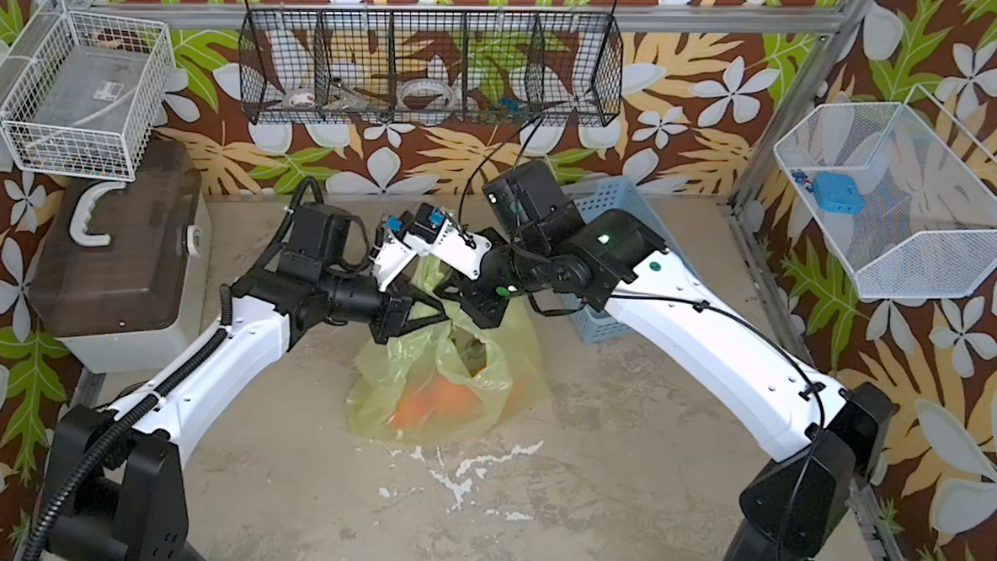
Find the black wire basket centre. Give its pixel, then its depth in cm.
(395, 57), 98.8 cm
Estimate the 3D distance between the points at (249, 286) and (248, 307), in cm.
3.2
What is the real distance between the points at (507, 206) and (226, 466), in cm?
58.7
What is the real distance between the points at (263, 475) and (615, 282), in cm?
60.7
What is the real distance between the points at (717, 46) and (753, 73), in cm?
9.8
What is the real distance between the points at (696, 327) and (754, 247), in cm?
85.4
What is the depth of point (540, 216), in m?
0.576
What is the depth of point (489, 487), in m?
0.876
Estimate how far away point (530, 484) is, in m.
0.879
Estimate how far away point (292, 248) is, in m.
0.668
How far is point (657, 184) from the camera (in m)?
1.243
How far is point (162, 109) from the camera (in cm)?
110.4
